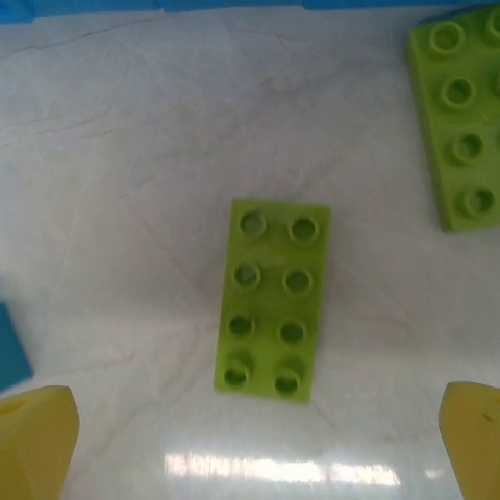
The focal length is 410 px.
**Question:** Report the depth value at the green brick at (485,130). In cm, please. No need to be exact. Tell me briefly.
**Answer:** The camera sees the green brick at (485,130) at a depth of 12 centimetres.

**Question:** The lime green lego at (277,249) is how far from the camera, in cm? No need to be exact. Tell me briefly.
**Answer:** Measured from the camera, the lime green lego at (277,249) is 13 centimetres away.

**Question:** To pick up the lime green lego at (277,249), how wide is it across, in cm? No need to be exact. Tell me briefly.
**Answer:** The real width of the lime green lego at (277,249) is roughly 3 centimetres.

